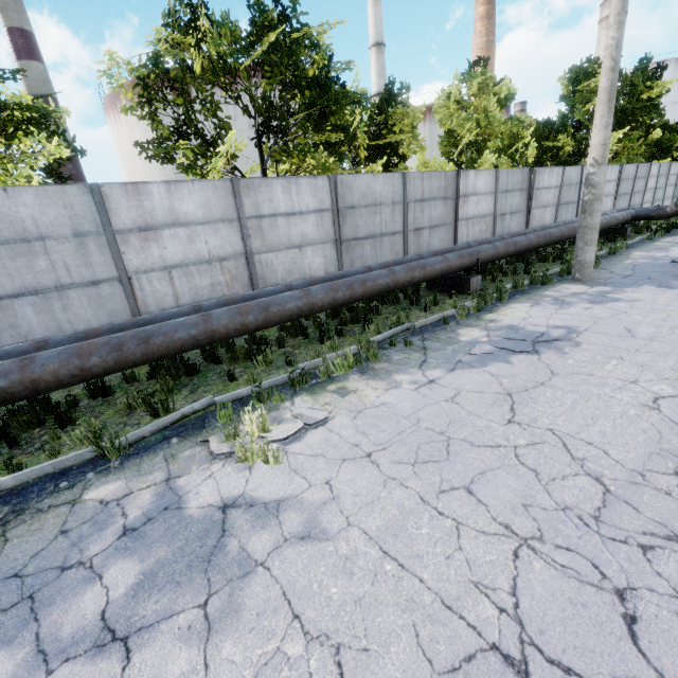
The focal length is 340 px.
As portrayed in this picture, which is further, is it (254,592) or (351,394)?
(351,394)

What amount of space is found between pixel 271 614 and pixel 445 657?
1.19 metres

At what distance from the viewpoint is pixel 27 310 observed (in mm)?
6582

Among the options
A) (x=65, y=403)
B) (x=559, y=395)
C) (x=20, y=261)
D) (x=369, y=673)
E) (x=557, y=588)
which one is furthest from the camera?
(x=20, y=261)

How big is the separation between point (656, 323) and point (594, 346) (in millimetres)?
1873

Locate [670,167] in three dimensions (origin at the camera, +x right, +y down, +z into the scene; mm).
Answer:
(27634, -14281, 28297)

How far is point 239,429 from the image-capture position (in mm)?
4684

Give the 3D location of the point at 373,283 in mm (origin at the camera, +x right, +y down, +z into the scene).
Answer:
(780, -1260, 7680)

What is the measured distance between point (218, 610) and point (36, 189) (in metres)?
7.73

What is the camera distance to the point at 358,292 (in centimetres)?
746

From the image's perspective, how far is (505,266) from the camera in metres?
13.5

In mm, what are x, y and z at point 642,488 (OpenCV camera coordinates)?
(2773, 1370, 3098)

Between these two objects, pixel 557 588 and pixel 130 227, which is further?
pixel 130 227

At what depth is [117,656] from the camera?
90.6 inches

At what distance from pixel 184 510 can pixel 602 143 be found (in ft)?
39.7

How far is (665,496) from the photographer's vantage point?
9.84ft

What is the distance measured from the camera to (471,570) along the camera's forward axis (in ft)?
8.46

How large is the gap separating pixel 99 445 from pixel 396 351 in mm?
4945

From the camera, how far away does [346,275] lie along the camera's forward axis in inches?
332

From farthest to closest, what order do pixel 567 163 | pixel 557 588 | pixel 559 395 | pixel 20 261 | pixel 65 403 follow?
pixel 567 163, pixel 20 261, pixel 65 403, pixel 559 395, pixel 557 588

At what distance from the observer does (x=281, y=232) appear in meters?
9.32

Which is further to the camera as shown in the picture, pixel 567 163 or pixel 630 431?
pixel 567 163

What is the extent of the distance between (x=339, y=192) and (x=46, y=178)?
32.5ft
